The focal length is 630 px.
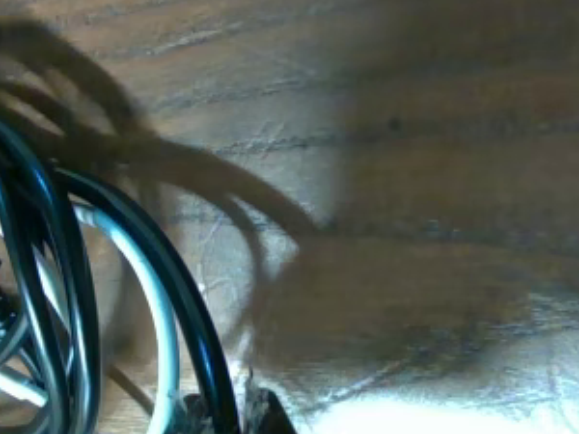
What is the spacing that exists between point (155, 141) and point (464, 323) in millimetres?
55

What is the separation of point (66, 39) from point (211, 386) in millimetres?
60

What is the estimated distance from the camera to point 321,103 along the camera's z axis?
91 millimetres

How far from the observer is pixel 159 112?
0.325 feet

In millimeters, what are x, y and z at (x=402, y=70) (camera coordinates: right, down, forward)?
(15, -20, 87)

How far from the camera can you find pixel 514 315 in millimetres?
92

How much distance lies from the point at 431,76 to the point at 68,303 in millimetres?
63

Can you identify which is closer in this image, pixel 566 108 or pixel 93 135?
pixel 566 108

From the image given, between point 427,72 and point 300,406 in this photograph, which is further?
point 300,406

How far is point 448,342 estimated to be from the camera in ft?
0.315

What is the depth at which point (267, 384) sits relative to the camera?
0.107 m

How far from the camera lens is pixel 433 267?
0.093m

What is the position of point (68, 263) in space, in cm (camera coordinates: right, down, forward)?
(-3.4, 0.7, 9.4)

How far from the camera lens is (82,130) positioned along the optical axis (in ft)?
0.341

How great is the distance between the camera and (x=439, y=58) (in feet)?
0.280

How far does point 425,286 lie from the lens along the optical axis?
95 mm

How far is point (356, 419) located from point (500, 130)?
51 millimetres

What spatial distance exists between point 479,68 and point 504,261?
2.6 cm

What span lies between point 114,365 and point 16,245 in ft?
0.113

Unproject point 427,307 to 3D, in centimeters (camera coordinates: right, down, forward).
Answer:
(2.0, 1.3, 9.5)
